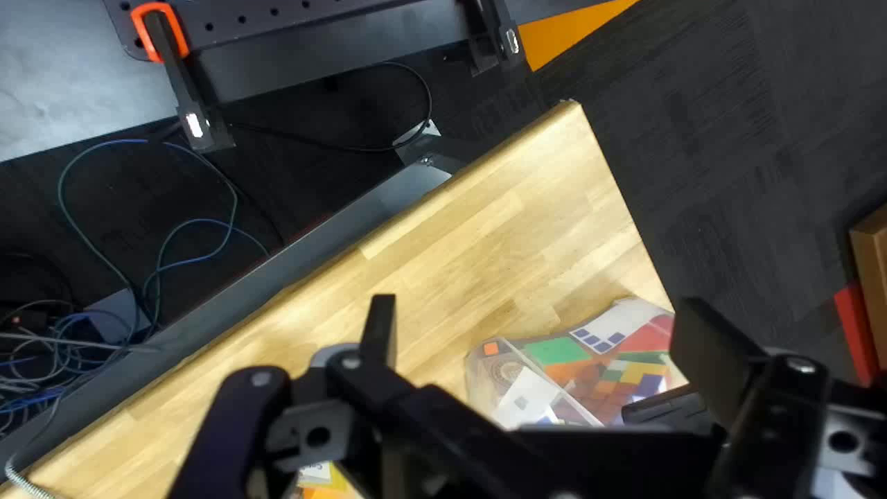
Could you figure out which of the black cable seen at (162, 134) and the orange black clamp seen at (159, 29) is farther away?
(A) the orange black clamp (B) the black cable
B

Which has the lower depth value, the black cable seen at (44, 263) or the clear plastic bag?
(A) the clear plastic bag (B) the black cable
A

